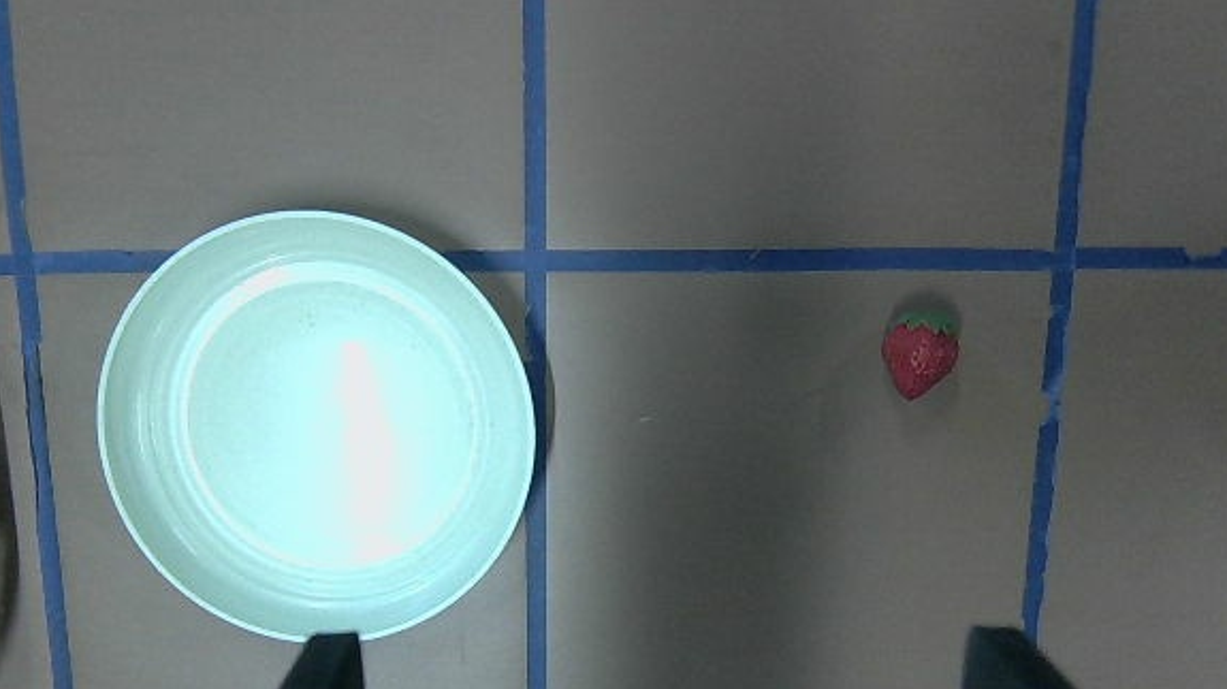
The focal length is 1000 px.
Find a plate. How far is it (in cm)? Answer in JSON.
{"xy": [319, 412], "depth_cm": 46.6}
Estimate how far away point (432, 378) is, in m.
0.46
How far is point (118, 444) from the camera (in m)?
0.46
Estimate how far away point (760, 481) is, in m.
0.47
